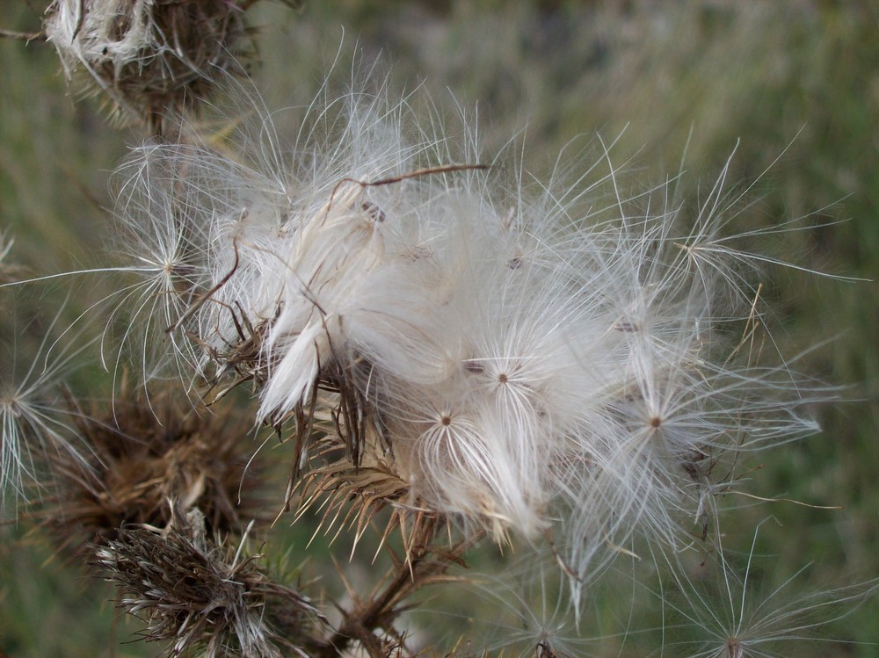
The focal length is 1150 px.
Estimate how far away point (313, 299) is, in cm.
13.2
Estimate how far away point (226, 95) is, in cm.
15.3
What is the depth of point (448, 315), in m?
0.139
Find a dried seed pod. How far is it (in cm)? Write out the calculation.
Location: (153, 471)
Opposite edges: (37, 513), (251, 453)
Apparent span = sqrt((251 - 37)^2 + (513 - 453)^2) = 222 px
True span: about 3.2 cm
Depth = focal length * true span / apparent span = 1150 * 3.2 / 222 = 16.6 cm
